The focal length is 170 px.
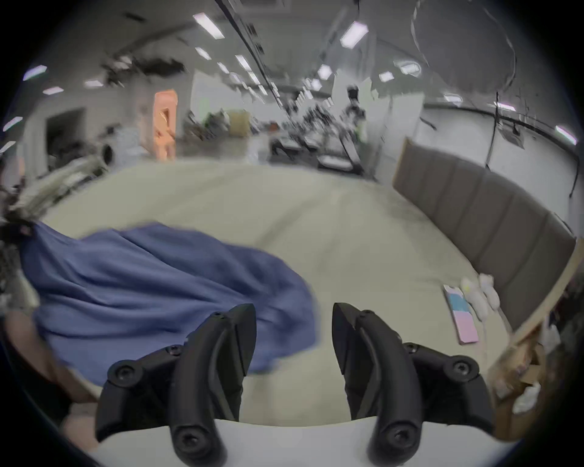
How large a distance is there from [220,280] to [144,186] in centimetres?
65.6

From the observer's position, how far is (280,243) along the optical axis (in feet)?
1.196

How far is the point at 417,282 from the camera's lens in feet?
1.040

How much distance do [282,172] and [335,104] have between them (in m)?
5.863

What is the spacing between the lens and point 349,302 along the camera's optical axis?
264 millimetres

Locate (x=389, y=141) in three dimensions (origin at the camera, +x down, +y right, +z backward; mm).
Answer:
(-1694, 1790, -2566)

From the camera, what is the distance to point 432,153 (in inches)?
25.44

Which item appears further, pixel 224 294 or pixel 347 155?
pixel 347 155

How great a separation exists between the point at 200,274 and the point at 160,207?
1.089ft

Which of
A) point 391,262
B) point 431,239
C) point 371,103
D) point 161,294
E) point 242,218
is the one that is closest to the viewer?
point 161,294

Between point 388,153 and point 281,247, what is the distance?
10.588 ft

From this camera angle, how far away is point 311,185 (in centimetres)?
72.6

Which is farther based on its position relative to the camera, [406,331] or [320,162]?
[320,162]

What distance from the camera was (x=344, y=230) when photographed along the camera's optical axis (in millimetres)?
456

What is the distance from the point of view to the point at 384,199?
0.758 meters

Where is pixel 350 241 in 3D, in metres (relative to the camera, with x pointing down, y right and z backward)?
(0.019, 0.145, -0.412)

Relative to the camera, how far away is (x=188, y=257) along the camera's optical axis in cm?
26.0

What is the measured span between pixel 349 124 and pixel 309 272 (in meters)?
2.490

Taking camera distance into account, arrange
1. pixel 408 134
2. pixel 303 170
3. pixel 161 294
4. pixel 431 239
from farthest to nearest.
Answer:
pixel 408 134, pixel 303 170, pixel 431 239, pixel 161 294

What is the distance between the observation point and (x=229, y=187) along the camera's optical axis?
59.2 cm

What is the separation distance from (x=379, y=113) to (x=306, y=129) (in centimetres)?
241.9

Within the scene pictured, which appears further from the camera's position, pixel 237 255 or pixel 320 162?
pixel 320 162

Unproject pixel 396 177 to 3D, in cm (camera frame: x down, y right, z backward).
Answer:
(-38.7, 71.3, -100.5)
